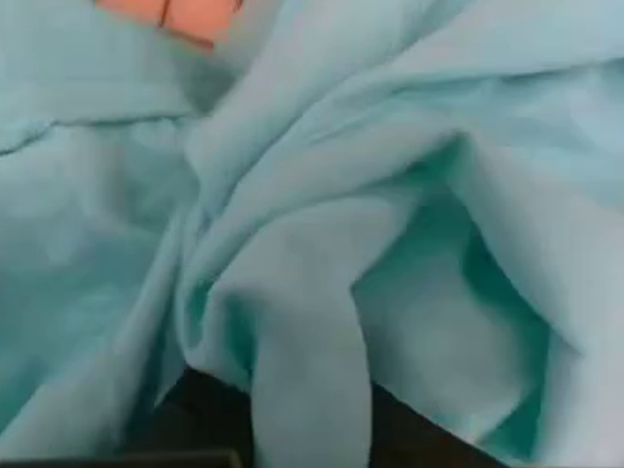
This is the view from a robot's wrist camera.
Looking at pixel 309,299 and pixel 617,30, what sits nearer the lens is pixel 309,299.
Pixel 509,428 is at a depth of 4.6 inches.
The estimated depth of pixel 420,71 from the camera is 4.7 inches.
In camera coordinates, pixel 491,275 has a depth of 4.8 inches.
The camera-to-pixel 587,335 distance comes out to 4.6 inches.
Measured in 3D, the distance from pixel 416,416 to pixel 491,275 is 2.2 inches.
